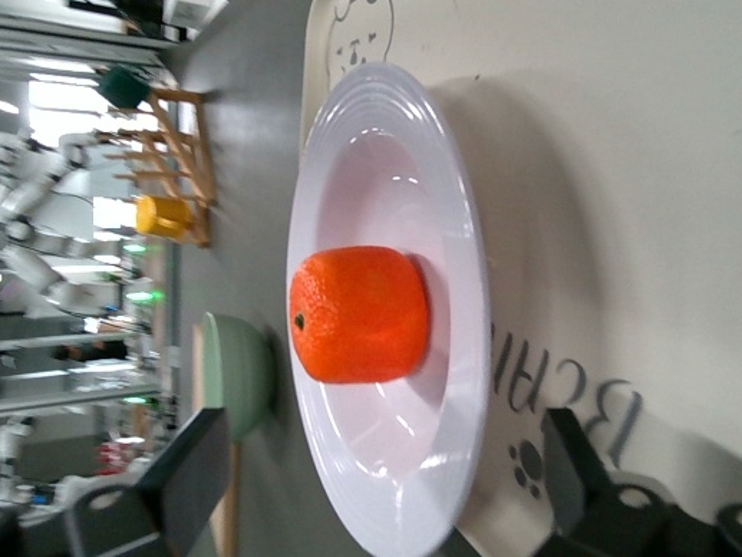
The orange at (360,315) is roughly 6.3 centimetres across.
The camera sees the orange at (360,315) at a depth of 23.3 centimetres.
